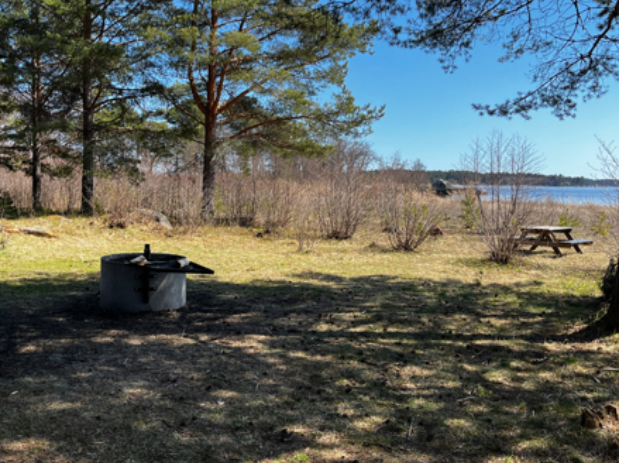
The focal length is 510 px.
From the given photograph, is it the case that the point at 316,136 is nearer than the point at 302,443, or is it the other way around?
the point at 302,443

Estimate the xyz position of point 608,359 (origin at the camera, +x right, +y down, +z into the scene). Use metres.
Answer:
(2.84, 1.22, 5.12)

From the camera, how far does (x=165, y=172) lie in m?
17.2

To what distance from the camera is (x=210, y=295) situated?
7504 millimetres

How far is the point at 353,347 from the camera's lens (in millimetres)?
5396

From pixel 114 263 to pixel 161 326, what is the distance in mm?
1009

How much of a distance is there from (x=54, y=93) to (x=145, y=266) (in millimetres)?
13566

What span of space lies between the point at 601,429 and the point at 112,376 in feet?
12.1

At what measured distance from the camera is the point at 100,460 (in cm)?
289

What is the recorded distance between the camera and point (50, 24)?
49.9 ft

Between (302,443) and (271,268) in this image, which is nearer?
(302,443)

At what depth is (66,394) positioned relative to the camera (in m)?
3.79

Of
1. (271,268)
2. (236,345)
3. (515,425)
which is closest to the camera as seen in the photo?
(515,425)

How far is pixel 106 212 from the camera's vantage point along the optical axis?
1438 centimetres

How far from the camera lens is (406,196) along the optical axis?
516 inches

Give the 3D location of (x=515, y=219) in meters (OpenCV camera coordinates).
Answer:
(4.24, -0.25, 10.92)

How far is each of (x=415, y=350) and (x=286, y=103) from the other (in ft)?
40.9

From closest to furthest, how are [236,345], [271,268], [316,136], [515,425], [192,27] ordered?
[515,425]
[236,345]
[271,268]
[192,27]
[316,136]

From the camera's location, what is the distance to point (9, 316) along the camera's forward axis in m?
5.82

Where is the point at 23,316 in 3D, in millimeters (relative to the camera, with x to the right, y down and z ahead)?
(-3400, 1013, 5849)

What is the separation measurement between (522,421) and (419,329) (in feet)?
7.80

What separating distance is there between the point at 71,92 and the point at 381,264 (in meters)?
12.3

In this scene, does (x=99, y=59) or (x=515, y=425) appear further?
(x=99, y=59)
